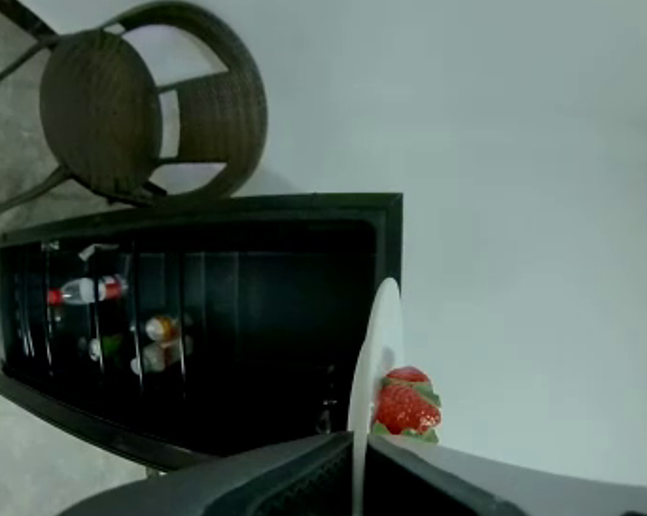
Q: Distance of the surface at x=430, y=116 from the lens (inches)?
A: 36.3in
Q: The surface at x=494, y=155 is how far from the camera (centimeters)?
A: 86.1cm
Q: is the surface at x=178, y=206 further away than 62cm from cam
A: no
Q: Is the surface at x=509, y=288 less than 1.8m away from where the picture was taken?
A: yes
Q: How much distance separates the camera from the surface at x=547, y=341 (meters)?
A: 0.745m
